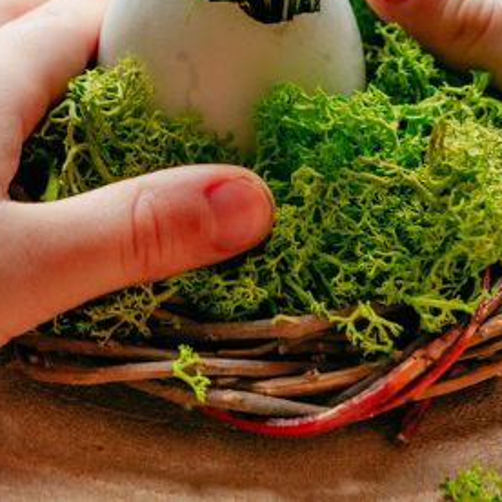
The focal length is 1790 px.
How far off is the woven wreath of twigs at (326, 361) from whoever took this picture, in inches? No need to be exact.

about 12 inches

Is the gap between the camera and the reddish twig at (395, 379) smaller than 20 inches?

yep

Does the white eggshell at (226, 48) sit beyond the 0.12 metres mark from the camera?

yep

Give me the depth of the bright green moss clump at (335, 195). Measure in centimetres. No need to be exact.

about 30 centimetres

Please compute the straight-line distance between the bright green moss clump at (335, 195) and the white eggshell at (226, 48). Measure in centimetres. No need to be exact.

about 3 centimetres

